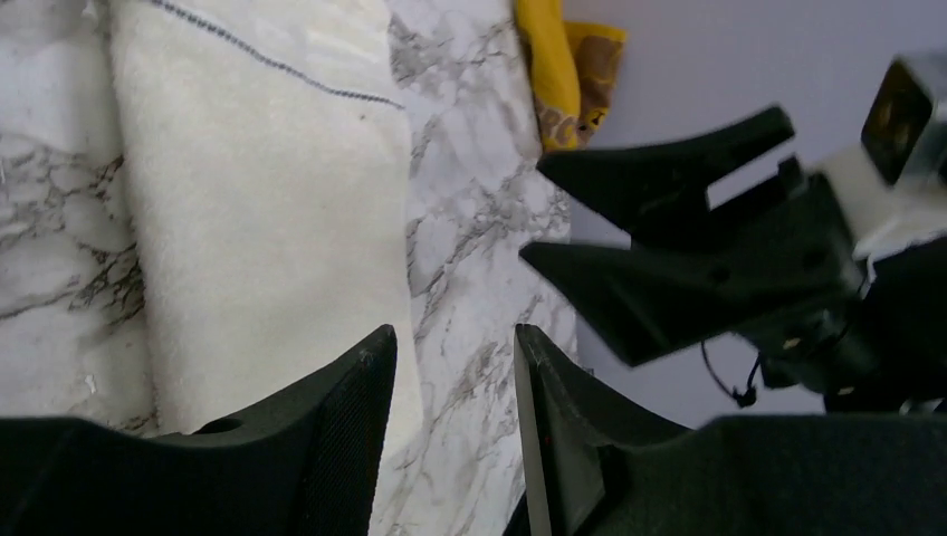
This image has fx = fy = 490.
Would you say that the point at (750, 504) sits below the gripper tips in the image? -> Yes.
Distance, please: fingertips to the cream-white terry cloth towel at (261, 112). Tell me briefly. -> Around 0.134 metres, I'd say.
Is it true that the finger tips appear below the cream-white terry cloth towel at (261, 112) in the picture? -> Yes.
